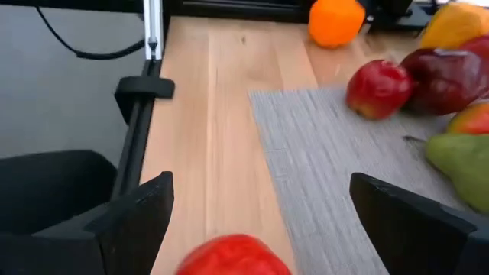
In the image, is the red apple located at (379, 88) up or down from the green pear? Return JSON.
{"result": "up"}
Would a person carrying the green pear over to the red apple have to move it toward the right or the left side of the photo? Return JSON.
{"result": "left"}
